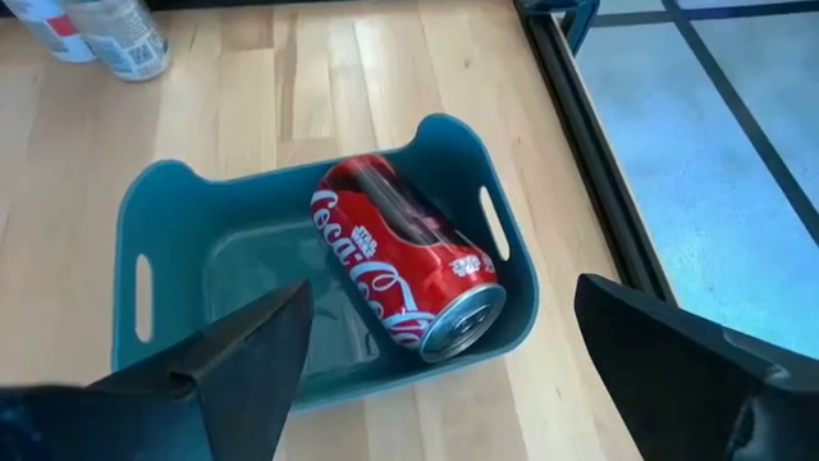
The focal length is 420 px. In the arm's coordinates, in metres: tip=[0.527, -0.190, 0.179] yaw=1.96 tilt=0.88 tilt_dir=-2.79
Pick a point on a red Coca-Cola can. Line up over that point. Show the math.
Red Coca-Cola can: at (422, 274)
Spot straight below the gripper: (417, 377)
Gap right in the picture ≈ 0.001 m
Gap up in the picture ≈ 0.041 m
Picture right, in the arm's axes = (cos(yaw), sin(yaw)) = (cos(1.96), sin(1.96)) = (-0.379, 0.925)
Picture up, in the arm's axes = (-sin(yaw), cos(yaw)) = (-0.925, -0.379)
Move = gap right × picture right + gap up × picture up = 0.001 × (-0.379, 0.925) + 0.041 × (-0.925, -0.379) = (-0.038, -0.015) m
Goal = tip + move = (0.527, -0.190) + (-0.038, -0.015) = (0.489, -0.205) m
Distance to move = √((-0.038)² + (-0.015)²) = 0.041 m
Lined up before the move (within 0.02 m)? 0.041 ≥ 0.02, so no
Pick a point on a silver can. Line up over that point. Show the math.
Silver can: at (115, 23)
Spot straight below the gripper: (417, 377)
Gap right in the picture ≈ -0.227 m
Gap up in the picture ≈ 0.250 m
Picture right, in the arm's axes = (cos(yaw), sin(yaw)) = (cos(1.96), sin(1.96)) = (-0.379, 0.925)
Picture up, in the arm's axes = (-sin(yaw), cos(yaw)) = (-0.925, -0.379)
Move = gap right × picture right + gap up × picture up = -0.227 × (-0.379, 0.925) + 0.250 × (-0.925, -0.379) = (-0.145, -0.305) m
Goal = tip + move = (0.527, -0.190) + (-0.145, -0.305) = (0.382, -0.495) m
Distance to move = √((-0.145)² + (-0.305)²) = 0.338 m
Lined up before the move (within 0.02 m)? 0.338 ≥ 0.02, so no
